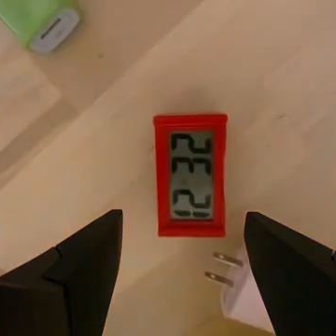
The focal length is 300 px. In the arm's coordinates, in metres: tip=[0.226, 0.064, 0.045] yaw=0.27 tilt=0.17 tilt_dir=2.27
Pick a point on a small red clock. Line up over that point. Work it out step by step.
Small red clock: at (190, 174)
Going straight down, the gripper lands at: (181, 191)
Offset right in the picture ≈ 0.004 m
Offset up in the picture ≈ 0.008 m
Picture right, in the arm's axes = (cos(yaw), sin(yaw)) = (cos(0.27), sin(0.27)) = (0.964, 0.267)
Picture up, in the arm's axes = (-sin(yaw), cos(yaw)) = (-0.267, 0.964)
Move = offset right * picture right + offset up * picture up = 0.004 * (0.964, 0.267) + 0.008 * (-0.267, 0.964) = (0.002, 0.009) m
New position = tip + move = (0.226, 0.064) + (0.002, 0.009) = (0.228, 0.073) m
Length of the move = sqrt(0.002^2 + 0.009^2) = 0.009 m
Lined up before the move (within 0.02 m)? 0.009 < 0.02, so yes
